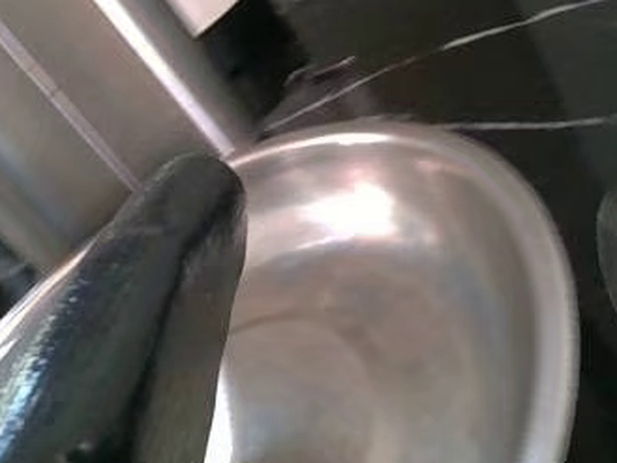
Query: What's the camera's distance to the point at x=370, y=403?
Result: 0.19 meters
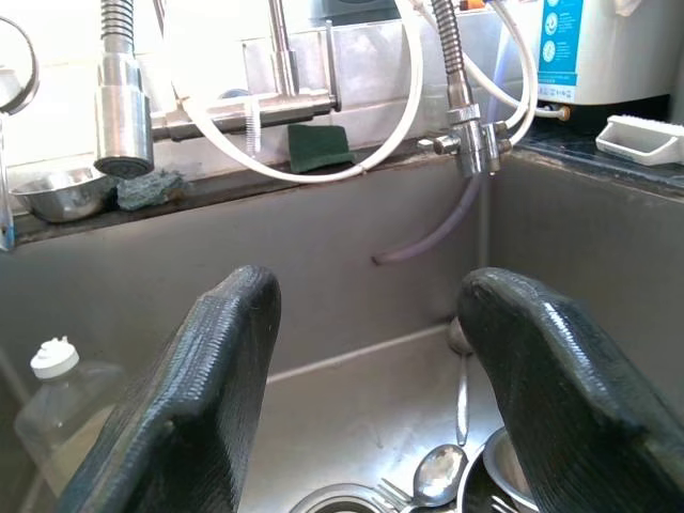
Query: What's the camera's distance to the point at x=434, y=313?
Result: 0.51 meters
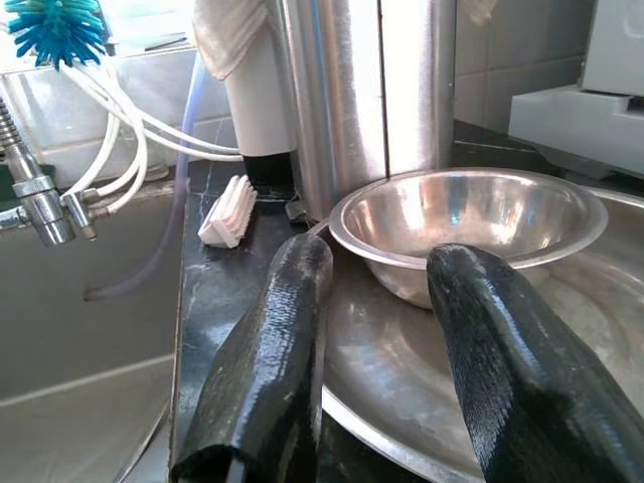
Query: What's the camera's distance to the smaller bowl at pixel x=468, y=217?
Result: 0.23 meters
